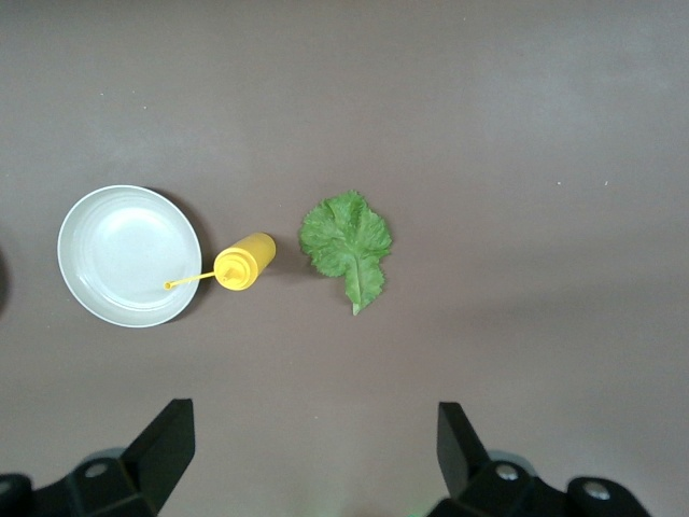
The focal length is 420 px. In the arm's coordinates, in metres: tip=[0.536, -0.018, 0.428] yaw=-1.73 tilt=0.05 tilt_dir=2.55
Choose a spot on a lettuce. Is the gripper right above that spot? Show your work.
Lettuce: at (345, 242)
Where the gripper would land: (341, 257)
Gap right in the picture ≈ 0.004 m
Gap up in the picture ≈ 0.020 m
Picture right, in the arm's axes = (cos(yaw), sin(yaw)) = (cos(-1.73), sin(-1.73)) = (-0.159, -0.987)
Picture up, in the arm's axes = (-sin(yaw), cos(yaw)) = (0.987, -0.159)
Move = gap right · picture right + gap up · picture up = 0.004 · (-0.159, -0.987) + 0.020 · (0.987, -0.159) = (0.019, -0.007) m
Target = tip + move = (0.536, -0.018) + (0.019, -0.007) = (0.555, -0.025) m
Distance to move = √(0.019² + (-0.007)²) = 0.02025 m
Lined up (within 0.02 m)? 0.02025 ≥ 0.02, so no
